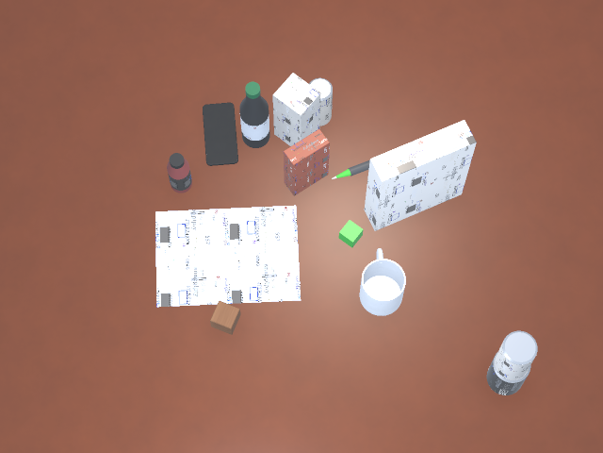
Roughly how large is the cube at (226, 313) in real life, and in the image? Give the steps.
Actual size ≈ 5.3 cm
Endpoints: (220, 329), (230, 304)
Size in pixels = √((230 - 220)² + (329 - 304)²) = 27 px
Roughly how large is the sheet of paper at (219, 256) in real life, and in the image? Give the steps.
Actual size ≈ 29.5 cm
Endpoints: (156, 259), (297, 253)
Size in pixels = √((297 - 156)² + (259 - 253)²) = 141 px
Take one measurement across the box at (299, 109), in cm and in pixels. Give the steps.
Actual size ≈ 9.5 cm
Endpoints: (273, 109), (319, 109)
Size in pixels = 319 - 273 = 46 px
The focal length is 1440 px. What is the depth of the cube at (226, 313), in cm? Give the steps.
Depth = focal length × actual size / size in pixels = 1440 × 5.3 / 27 = 282.7 cm
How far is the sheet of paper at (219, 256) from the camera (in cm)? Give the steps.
Depth = focal length × actual size / size in pixels = 1440 × 29.5 / 141 = 301.3 cm
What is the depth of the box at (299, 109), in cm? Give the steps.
Depth = focal length × actual size / size in pixels = 1440 × 9.5 / 46 = 297.4 cm
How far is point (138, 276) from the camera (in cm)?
299.1
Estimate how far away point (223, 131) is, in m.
3.096
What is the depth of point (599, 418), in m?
2.888
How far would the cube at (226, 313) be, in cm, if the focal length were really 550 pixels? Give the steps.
Depth = focal length × actual size / size in pixels = 550 × 5.3 / 27 = 108.0 cm
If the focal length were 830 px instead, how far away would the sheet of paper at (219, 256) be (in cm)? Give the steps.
Depth = focal length × actual size / size in pixels = 830 × 29.5 / 141 = 173.7 cm
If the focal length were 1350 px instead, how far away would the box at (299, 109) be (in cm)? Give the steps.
Depth = focal length × actual size / size in pixels = 1350 × 9.5 / 46 = 278.8 cm
